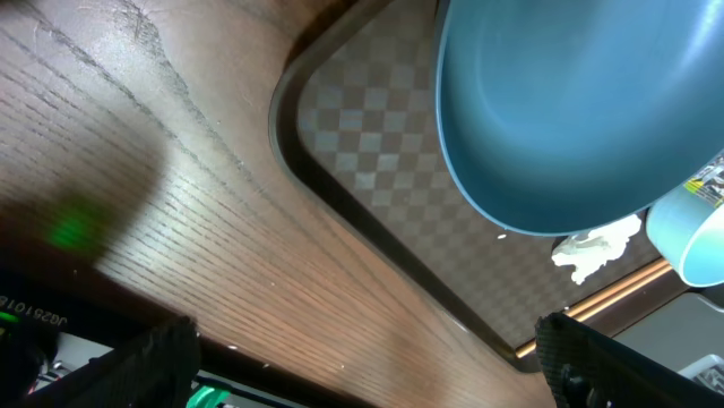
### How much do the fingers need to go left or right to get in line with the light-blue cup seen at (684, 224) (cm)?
It's 22.1 centimeters to the right.

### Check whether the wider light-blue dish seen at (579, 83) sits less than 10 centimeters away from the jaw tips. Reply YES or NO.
NO

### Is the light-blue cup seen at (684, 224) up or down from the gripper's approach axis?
For pointing at the light-blue cup seen at (684, 224), the required vertical shift in gripper coordinates is down.

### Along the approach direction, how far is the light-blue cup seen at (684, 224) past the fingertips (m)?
0.149 meters along the approach axis.

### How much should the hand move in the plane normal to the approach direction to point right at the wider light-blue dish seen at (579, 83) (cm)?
Move the gripper 12.9 centimeters to the right and 4.2 centimeters up.

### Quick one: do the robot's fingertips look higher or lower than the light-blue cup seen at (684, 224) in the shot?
The robot's fingertips are lower in the shot.

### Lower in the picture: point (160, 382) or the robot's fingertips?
In the picture, point (160, 382) appears lower than the robot's fingertips.

